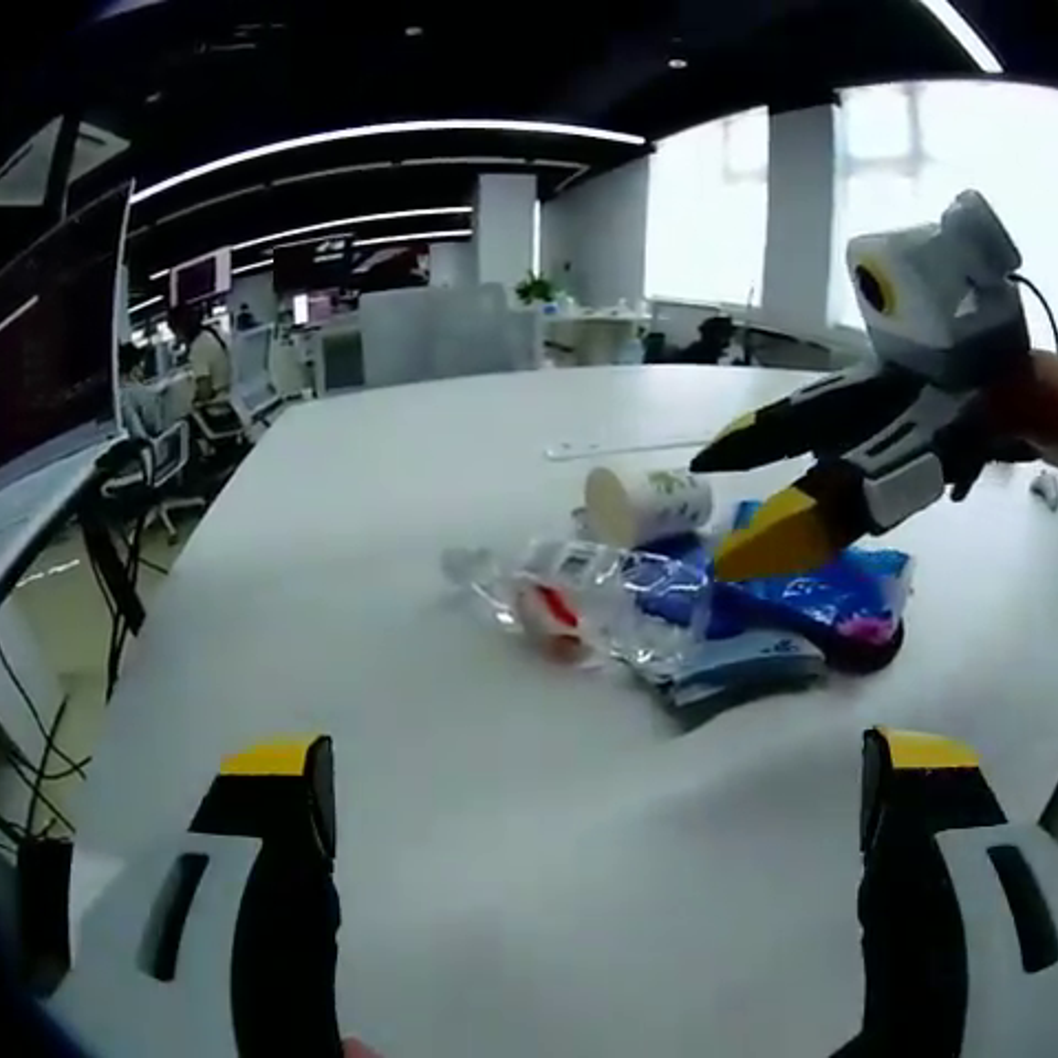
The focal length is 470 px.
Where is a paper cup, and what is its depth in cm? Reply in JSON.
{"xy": [638, 508], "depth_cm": 31.7}
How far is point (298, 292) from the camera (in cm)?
241.0
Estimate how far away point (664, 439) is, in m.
0.623
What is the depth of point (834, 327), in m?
2.396
